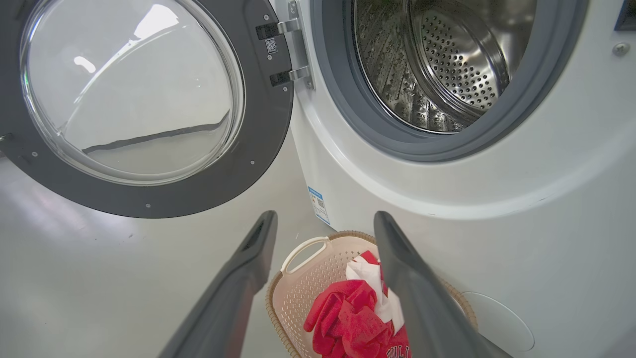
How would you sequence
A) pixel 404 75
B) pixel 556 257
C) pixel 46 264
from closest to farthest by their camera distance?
pixel 556 257 < pixel 404 75 < pixel 46 264

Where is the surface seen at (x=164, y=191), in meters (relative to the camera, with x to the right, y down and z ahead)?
(-0.277, -0.013, 0.442)

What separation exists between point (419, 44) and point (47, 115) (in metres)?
0.755

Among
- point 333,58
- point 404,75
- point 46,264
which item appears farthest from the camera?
point 46,264

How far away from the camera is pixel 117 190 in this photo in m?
0.410

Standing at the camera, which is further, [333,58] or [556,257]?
[333,58]

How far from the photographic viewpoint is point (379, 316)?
368mm

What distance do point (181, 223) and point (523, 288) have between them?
0.990 m

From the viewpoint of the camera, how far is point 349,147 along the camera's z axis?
45.9cm

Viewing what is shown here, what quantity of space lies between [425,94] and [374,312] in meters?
0.563

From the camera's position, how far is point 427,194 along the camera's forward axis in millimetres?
361

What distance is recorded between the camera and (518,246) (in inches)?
10.53

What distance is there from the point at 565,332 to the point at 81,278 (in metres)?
1.195

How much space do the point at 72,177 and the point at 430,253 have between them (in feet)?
1.924

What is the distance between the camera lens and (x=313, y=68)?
0.434 meters

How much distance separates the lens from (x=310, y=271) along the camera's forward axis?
1.600 ft

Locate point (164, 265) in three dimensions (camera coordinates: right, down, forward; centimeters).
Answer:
(-47.2, 20.8, 75.1)

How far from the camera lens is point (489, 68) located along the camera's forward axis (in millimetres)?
525

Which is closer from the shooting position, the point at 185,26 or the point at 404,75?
the point at 185,26

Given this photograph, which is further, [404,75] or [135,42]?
[404,75]

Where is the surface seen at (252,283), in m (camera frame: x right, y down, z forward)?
(-0.020, 0.027, 0.077)

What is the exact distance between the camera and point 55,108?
316mm

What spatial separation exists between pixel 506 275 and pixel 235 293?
1.163ft
